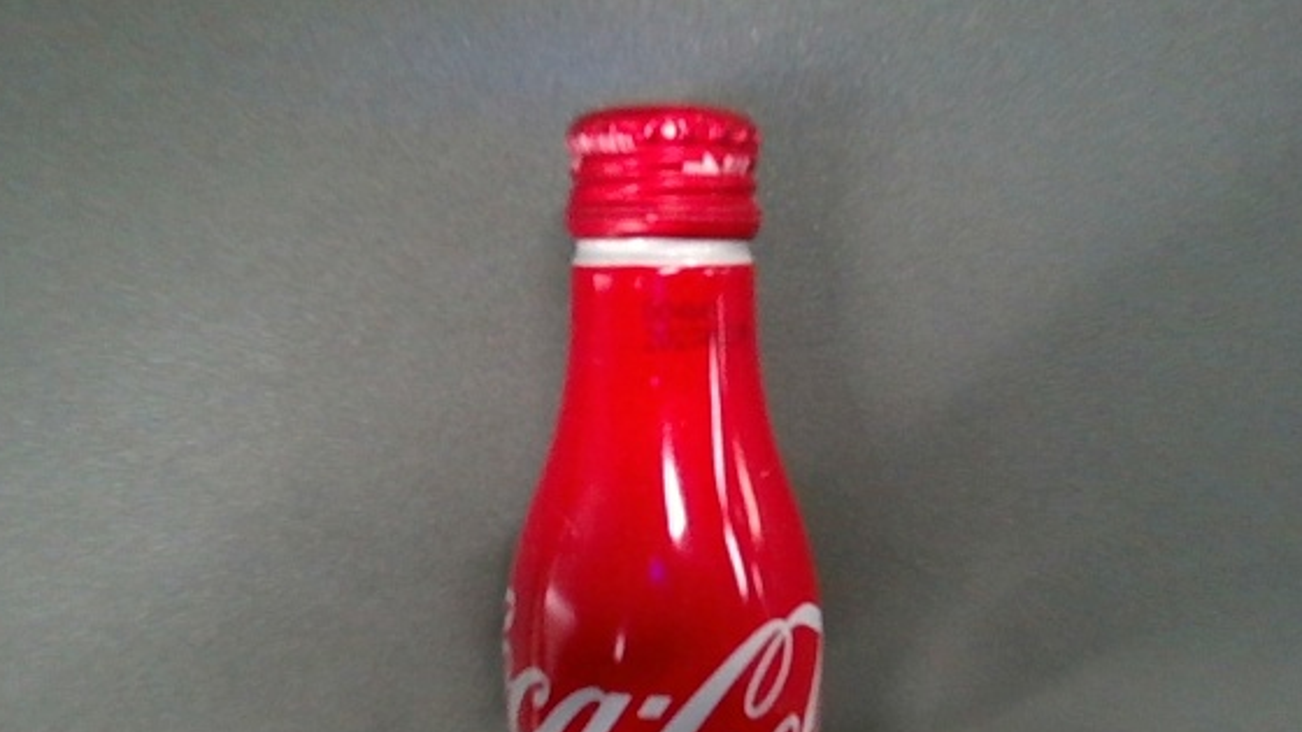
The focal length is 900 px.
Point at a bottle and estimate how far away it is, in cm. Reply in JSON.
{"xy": [661, 623], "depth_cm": 12.0}
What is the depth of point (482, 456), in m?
0.162
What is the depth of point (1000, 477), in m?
0.161
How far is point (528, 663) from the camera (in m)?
0.130
